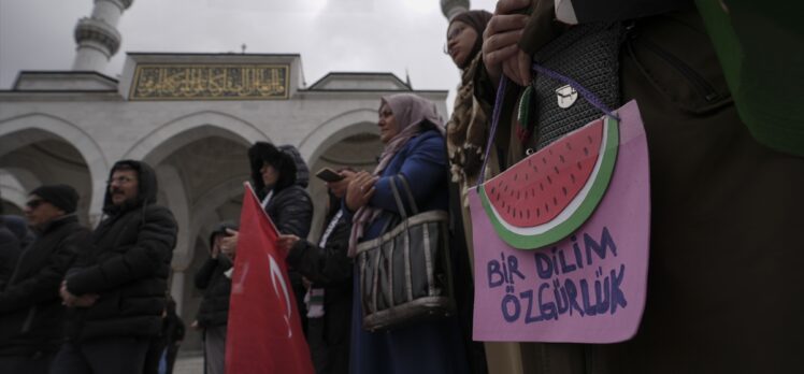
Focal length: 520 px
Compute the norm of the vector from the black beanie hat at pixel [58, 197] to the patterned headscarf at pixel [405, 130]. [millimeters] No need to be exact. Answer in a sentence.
From the black beanie hat at pixel [58, 197] to the patterned headscarf at pixel [405, 130] it is 2062 millimeters.
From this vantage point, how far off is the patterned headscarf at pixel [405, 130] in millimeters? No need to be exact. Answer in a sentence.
From the lens, the patterned headscarf at pixel [405, 130] is about 1964 millimeters away.
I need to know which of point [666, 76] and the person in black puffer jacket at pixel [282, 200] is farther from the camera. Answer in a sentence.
Of the pair point [666, 76] and the person in black puffer jacket at pixel [282, 200], the one farther out is the person in black puffer jacket at pixel [282, 200].
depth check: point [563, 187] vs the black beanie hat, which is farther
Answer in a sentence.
For point [563, 187] versus the black beanie hat, the deeper object is the black beanie hat.
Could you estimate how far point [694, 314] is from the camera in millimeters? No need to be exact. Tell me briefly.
From the lens, point [694, 314] is about 745 millimeters away.
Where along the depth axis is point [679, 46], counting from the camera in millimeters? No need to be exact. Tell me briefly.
The camera is separated from point [679, 46] by 825 millimeters.
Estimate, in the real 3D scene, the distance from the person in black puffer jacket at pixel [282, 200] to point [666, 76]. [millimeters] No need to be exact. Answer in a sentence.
Taking depth into account, the person in black puffer jacket at pixel [282, 200] and point [666, 76] are 1943 millimeters apart.
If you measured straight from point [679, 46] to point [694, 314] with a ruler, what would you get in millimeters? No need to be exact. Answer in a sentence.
Taking depth into account, point [679, 46] and point [694, 314] are 416 millimeters apart.
